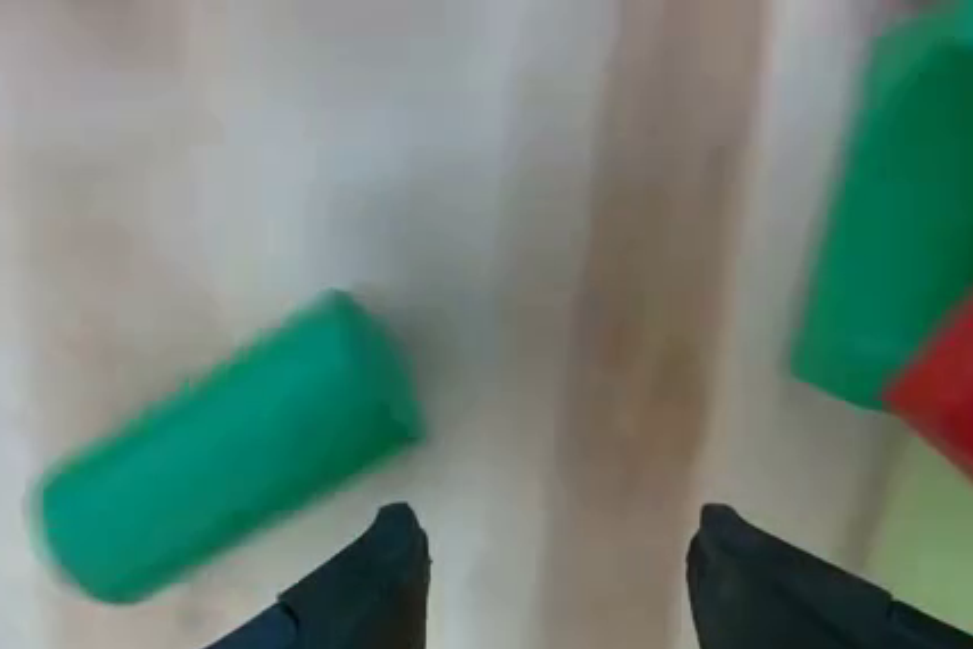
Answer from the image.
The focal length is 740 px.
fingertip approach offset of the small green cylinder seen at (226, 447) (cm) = 0.7
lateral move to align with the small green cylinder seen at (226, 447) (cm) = left: 5.0
